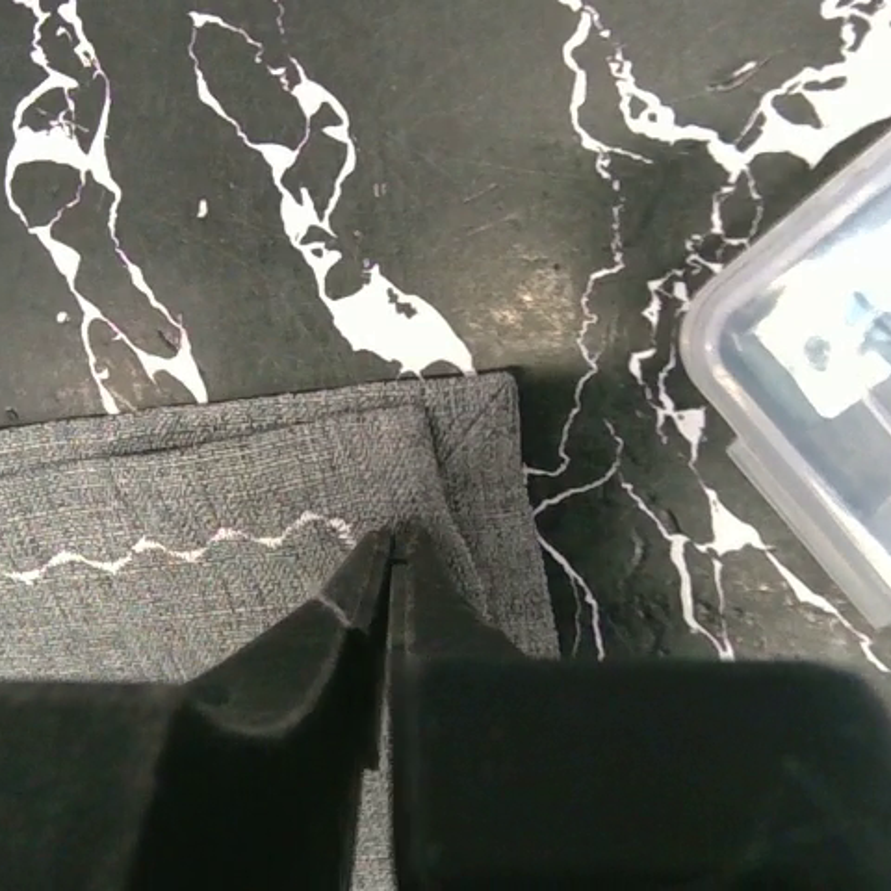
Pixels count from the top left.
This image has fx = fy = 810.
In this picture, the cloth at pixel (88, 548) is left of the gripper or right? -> Left
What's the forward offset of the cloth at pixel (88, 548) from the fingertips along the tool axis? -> About 13 millimeters
